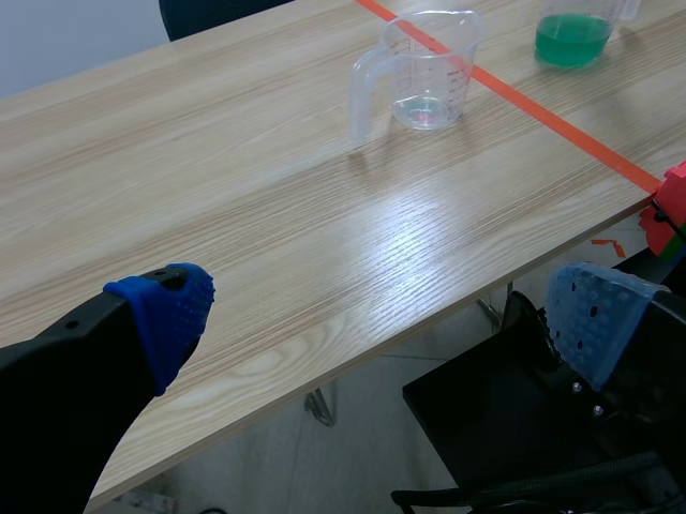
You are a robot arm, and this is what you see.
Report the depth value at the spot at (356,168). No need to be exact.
41 centimeters.
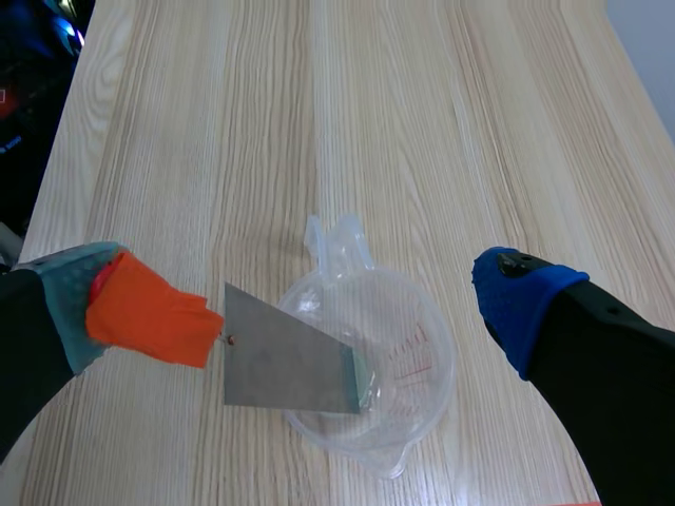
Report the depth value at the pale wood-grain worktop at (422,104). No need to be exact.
40 centimeters.
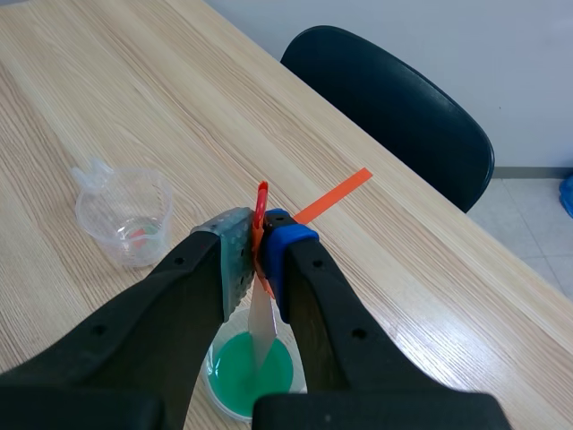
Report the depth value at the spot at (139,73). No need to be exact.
59 centimeters.
